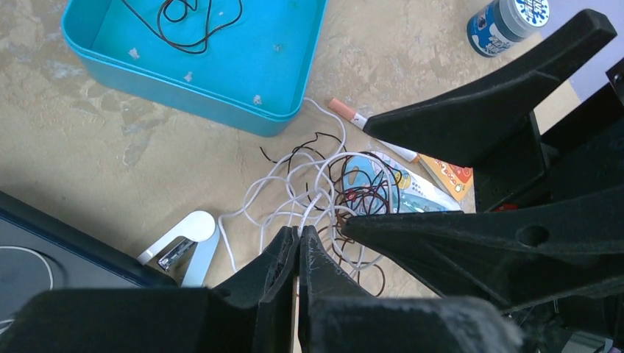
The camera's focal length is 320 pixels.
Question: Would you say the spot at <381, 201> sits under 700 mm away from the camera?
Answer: Yes.

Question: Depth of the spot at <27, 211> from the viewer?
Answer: About 225 mm.

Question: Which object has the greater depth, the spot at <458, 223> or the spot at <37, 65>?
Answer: The spot at <37, 65>.

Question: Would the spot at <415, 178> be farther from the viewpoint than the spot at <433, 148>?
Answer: Yes.

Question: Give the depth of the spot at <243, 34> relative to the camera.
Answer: About 323 mm.

